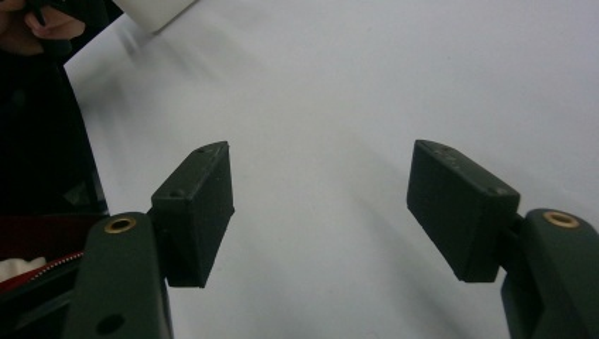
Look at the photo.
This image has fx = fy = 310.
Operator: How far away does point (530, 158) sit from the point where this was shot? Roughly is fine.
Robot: 14cm
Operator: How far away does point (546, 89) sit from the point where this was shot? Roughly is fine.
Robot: 16cm
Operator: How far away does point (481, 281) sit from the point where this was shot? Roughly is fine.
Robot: 8cm
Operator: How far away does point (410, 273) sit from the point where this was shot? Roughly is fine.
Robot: 14cm
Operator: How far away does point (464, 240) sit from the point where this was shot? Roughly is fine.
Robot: 8cm
